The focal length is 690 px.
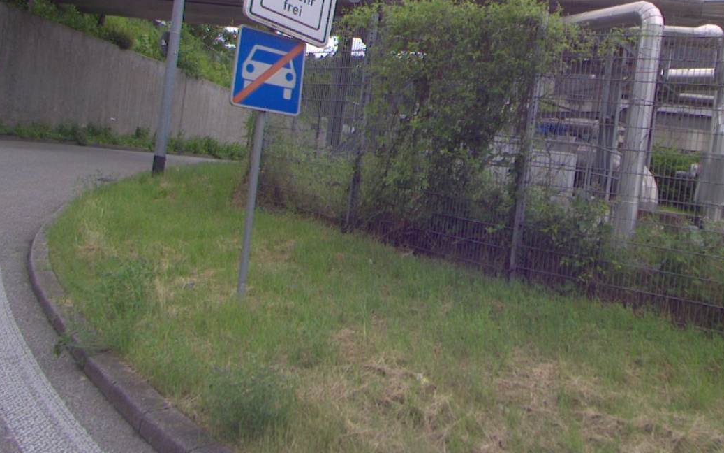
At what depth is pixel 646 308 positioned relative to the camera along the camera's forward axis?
597cm

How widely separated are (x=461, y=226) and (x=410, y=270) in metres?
0.99

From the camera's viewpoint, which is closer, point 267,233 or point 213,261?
point 213,261

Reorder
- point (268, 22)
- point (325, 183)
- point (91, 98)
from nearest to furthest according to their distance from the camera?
1. point (268, 22)
2. point (325, 183)
3. point (91, 98)

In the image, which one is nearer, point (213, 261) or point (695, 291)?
point (695, 291)

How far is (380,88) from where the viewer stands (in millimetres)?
7737

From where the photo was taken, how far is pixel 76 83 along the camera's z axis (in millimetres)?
27512

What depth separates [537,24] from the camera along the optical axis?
6.35m

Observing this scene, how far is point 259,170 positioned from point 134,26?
1067 inches

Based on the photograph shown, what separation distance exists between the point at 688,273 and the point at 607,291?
0.77 meters

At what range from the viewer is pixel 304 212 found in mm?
9285

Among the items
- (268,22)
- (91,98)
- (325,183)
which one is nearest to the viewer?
(268,22)

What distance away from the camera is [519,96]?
6.55 meters

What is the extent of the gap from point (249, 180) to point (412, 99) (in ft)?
15.2

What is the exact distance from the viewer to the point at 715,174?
14330 millimetres

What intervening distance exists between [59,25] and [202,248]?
22009 millimetres

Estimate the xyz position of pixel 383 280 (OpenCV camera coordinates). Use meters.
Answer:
(0.22, 0.49, 6.57)

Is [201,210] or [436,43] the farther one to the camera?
[201,210]

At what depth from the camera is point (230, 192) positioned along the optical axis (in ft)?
39.4

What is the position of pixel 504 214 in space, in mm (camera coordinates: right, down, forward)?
(1423, -104, 6748)

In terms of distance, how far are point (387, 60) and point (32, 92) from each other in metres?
21.7

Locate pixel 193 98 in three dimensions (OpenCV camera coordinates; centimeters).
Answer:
(-790, -596, 3459)

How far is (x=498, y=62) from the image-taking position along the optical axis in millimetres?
6685
